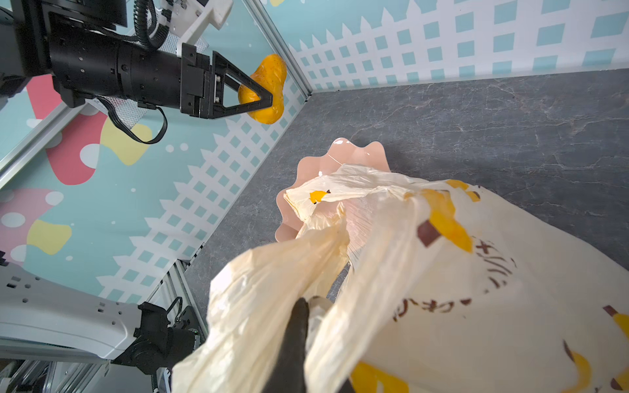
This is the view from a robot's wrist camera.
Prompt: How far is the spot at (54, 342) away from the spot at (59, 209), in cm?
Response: ~35.3 centimetres.

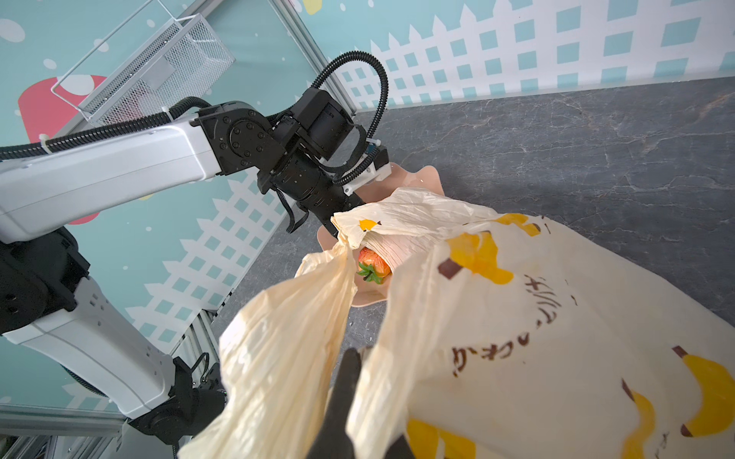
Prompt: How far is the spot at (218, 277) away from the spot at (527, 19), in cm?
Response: ~86.6 centimetres.

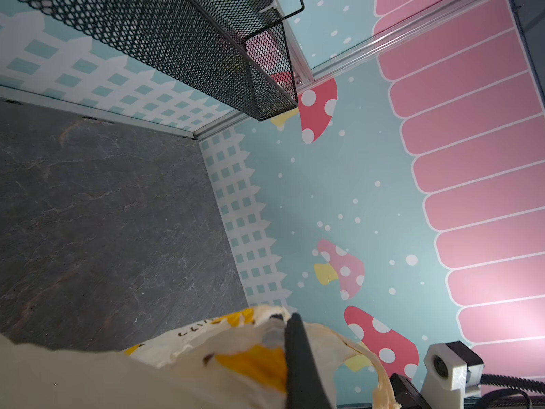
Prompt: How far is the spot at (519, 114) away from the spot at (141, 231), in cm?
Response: ~95.2 centimetres.

